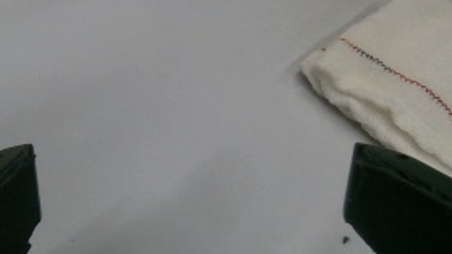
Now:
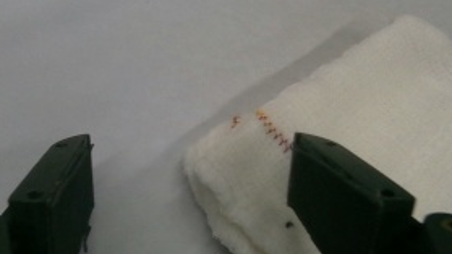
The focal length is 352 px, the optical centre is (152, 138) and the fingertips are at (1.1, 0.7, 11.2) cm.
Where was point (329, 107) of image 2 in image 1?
[381, 33]
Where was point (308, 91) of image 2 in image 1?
[365, 27]
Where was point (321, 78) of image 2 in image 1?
[371, 19]
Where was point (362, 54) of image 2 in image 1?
[391, 8]
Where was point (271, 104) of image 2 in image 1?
[345, 35]
